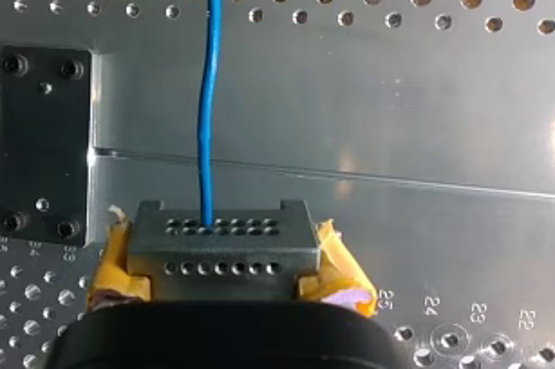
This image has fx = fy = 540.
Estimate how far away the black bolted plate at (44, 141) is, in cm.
27.4
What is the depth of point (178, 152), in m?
0.266
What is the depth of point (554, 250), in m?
0.234
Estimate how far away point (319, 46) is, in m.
0.244
